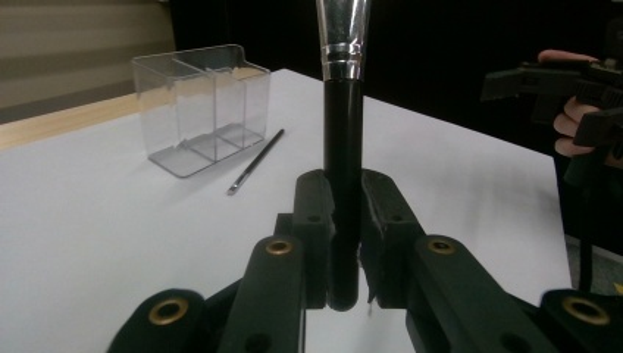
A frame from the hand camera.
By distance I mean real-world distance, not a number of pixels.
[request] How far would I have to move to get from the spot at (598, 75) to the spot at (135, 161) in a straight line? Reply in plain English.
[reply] The actual distance between the spot at (598, 75) and the spot at (135, 161) is close to 421 mm.
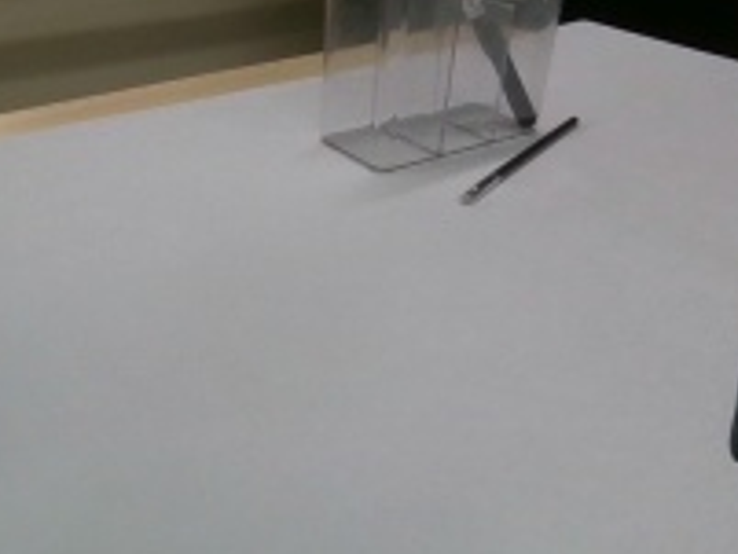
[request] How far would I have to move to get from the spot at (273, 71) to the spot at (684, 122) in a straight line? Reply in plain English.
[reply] The actual distance between the spot at (273, 71) and the spot at (684, 122) is close to 306 mm.
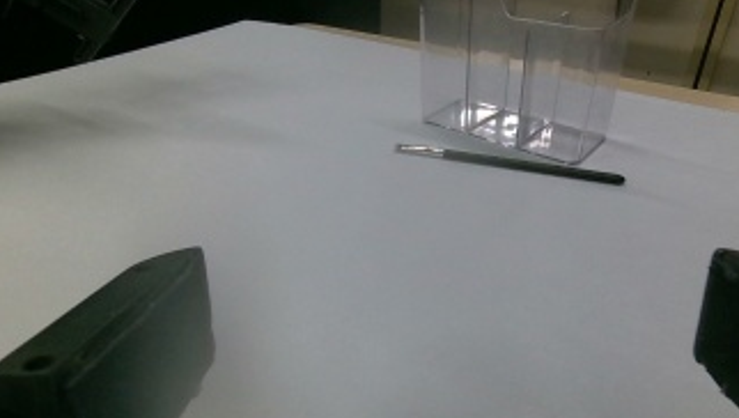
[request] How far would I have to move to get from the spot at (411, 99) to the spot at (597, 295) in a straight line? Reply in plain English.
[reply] The actual distance between the spot at (411, 99) and the spot at (597, 295) is close to 255 mm.
